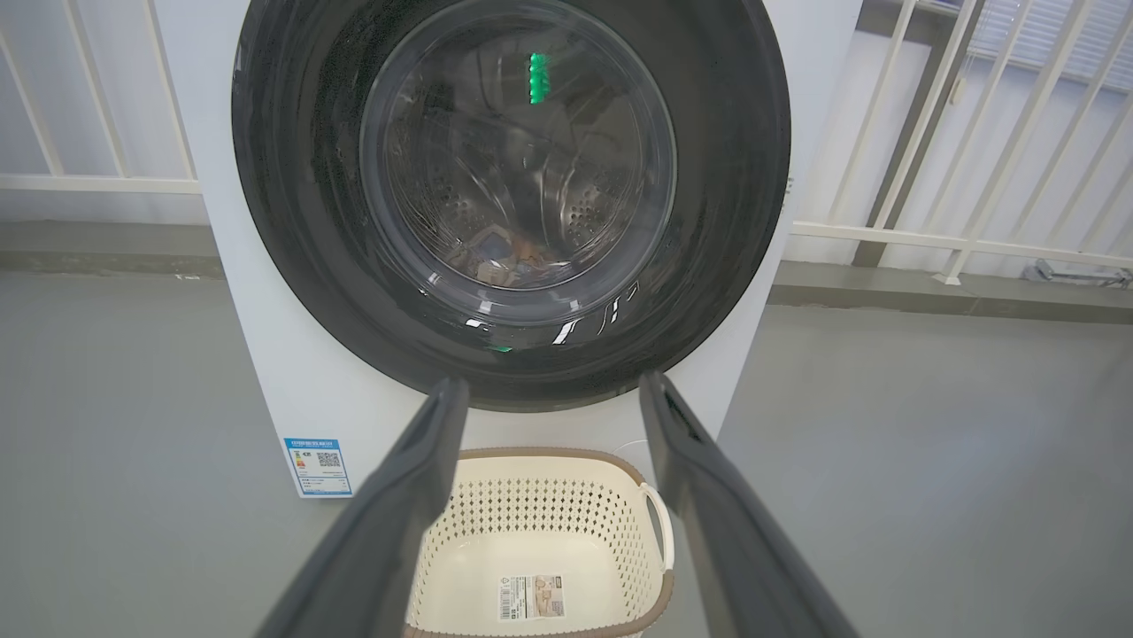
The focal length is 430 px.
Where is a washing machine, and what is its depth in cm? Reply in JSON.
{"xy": [501, 171], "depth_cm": 40.9}
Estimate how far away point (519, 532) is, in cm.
56.2
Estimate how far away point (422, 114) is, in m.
0.38
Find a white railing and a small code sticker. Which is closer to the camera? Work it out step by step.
White railing: pixel (997, 229), depth ≈ 140.4 cm
Small code sticker: pixel (528, 592), depth ≈ 49.9 cm
Compare the depths: 49.9 < 140.4
Closer: small code sticker
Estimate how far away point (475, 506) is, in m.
0.54
